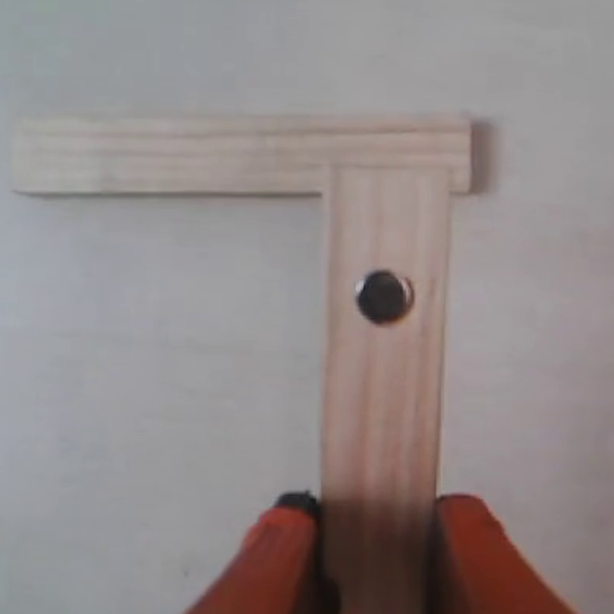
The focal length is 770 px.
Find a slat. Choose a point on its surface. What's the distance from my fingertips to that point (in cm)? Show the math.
Where the fingertips would meet: at (379, 552), depth: about 12.0 cm
Slat: at (271, 153), depth: about 17.8 cm
Ahead = object depth - fingertip depth = 17.8 - 12.0 = 5.8 cm
Right of the fingertips: about -2.5 cm
Down from the fingertips: about -7.6 cm
Distance = sqrt(ahead^2 + right^2 + down^2) = sqrt(5.8^2 + (-2.5)^2 + (-7.6)^2) = 9.9 cm
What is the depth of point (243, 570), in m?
0.09
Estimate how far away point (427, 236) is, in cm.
10.0
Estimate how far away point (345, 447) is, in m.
0.10
